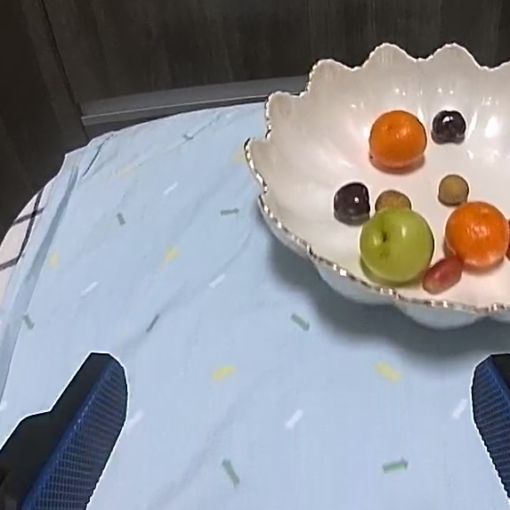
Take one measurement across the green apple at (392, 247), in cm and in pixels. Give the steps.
Physical size: about 4.8 cm
Endpoints: (359, 247), (433, 247)
Apparent size = 433 - 359 = 74 px
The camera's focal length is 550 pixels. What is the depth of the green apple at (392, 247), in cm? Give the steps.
Distance from the camera = focal length * physical size / apparent size = 550 * 4.8 / 74 = 35.7 cm
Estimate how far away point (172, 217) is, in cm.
42.5
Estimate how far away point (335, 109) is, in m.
0.452
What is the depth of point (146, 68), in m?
0.639
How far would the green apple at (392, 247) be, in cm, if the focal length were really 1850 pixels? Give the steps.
Distance from the camera = focal length * physical size / apparent size = 1850 * 4.8 / 74 = 120.0 cm
